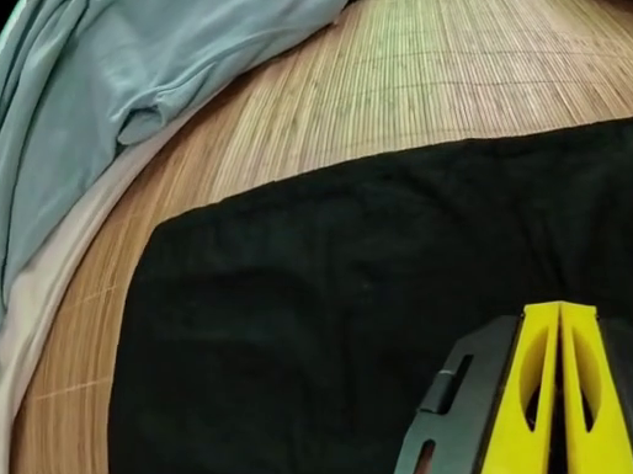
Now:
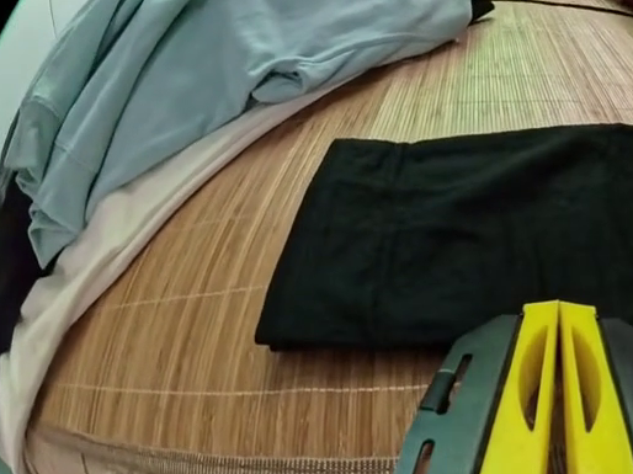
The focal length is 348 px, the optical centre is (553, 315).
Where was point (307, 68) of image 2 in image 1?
[165, 97]
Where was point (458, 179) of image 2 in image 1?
[298, 214]
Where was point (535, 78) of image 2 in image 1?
[410, 57]
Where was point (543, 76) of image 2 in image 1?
[420, 54]
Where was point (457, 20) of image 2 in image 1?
[332, 1]
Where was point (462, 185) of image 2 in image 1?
[300, 222]
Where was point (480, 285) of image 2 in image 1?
[313, 357]
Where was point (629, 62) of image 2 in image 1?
[530, 22]
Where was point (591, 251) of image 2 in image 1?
[439, 293]
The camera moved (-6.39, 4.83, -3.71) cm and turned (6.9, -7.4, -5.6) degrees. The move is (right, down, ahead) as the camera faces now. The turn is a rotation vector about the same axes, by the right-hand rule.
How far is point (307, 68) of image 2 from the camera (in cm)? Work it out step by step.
Match in image 1: (165, 97)
Lens distortion: too large to triangulate
Depth ≈ 26.9 cm
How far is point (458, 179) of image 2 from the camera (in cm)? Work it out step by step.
Match in image 1: (298, 214)
Lens distortion: too large to triangulate
Depth ≈ 25.4 cm
